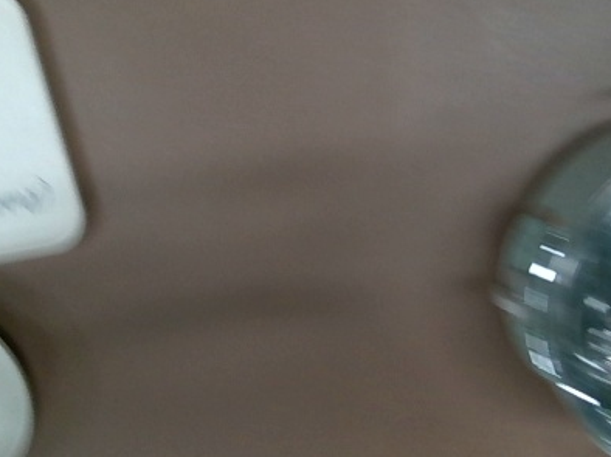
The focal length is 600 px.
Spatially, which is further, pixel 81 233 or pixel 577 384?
pixel 81 233

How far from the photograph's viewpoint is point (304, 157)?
500mm

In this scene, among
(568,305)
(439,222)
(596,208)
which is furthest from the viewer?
(439,222)

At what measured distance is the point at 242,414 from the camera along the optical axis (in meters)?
0.558

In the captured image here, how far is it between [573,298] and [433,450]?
0.231m

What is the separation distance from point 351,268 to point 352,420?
0.145m

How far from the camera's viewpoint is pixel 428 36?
0.465 meters

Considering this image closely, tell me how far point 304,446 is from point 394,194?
25.3 cm

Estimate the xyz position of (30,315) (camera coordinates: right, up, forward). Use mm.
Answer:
(-253, -81, 571)

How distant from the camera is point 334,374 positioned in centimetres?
53.5

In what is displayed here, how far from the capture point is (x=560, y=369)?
38.4cm

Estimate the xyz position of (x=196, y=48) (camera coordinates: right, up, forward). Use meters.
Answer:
(-0.086, 0.143, 0.496)

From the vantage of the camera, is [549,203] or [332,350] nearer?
[549,203]

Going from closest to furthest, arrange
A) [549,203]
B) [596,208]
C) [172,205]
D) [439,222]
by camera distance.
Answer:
1. [596,208]
2. [549,203]
3. [439,222]
4. [172,205]

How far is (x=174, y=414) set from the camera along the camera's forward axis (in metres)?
0.569

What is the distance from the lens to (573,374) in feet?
1.263

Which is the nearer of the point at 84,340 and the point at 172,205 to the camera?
the point at 172,205

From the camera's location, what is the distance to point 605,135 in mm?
455

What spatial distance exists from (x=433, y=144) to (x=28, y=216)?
13.94 inches

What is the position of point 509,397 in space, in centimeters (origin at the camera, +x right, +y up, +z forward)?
(18.2, -15.1, 51.4)

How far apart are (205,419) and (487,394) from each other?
26.3 centimetres

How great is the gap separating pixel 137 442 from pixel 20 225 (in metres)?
0.229

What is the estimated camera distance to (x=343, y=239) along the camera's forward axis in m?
0.509
